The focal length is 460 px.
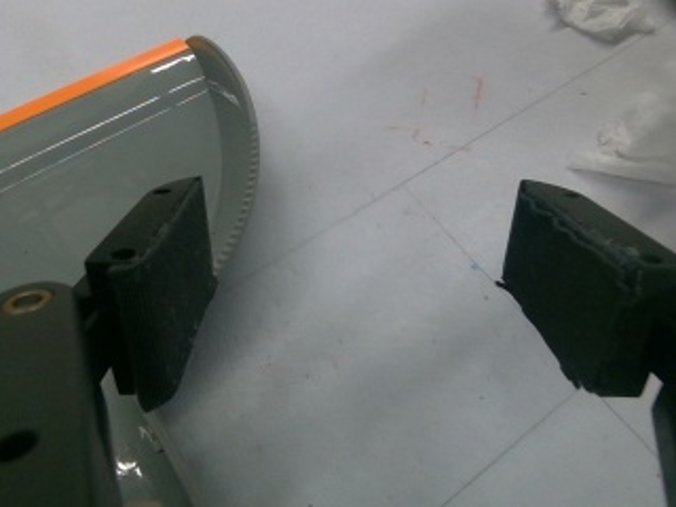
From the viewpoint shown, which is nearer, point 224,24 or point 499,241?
point 499,241

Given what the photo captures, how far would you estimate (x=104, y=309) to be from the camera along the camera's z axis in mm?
76

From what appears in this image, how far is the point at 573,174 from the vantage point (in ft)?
0.596

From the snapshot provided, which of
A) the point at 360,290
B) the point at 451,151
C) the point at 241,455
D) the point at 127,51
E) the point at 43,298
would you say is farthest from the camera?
the point at 127,51

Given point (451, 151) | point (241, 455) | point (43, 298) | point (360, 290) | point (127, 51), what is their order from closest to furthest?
point (43, 298) → point (241, 455) → point (360, 290) → point (451, 151) → point (127, 51)

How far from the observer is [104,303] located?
76 mm

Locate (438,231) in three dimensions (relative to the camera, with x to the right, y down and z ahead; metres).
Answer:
(0.037, -0.008, 0.171)

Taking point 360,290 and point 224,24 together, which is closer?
point 360,290

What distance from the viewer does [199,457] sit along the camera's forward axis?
136 millimetres

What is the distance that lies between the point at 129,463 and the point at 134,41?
190 millimetres

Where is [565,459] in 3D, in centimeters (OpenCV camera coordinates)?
(6.7, 6.1, 13.5)

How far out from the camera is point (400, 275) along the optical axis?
0.163 metres

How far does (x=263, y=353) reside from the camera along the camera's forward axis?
0.150m

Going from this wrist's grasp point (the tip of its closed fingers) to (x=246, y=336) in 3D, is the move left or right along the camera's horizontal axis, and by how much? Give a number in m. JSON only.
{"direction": "left", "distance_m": 0.034}

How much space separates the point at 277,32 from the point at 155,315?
186 millimetres

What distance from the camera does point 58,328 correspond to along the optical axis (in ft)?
0.223

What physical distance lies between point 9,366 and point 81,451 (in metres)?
0.020

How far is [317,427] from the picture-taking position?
0.140 m

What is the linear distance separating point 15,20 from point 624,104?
0.293 metres

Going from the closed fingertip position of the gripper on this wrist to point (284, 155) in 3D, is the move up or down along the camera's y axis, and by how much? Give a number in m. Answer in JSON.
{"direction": "up", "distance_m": 0.036}

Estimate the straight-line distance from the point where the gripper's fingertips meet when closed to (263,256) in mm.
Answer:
66

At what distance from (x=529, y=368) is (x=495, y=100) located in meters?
0.116

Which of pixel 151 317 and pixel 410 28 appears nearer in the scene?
pixel 151 317

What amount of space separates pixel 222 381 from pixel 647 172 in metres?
0.178

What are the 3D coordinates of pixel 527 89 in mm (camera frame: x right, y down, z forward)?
(83, -72, 203)

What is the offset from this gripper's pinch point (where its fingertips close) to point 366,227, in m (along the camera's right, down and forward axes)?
(0.007, -0.005, 0.064)

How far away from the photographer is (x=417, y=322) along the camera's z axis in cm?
15.5
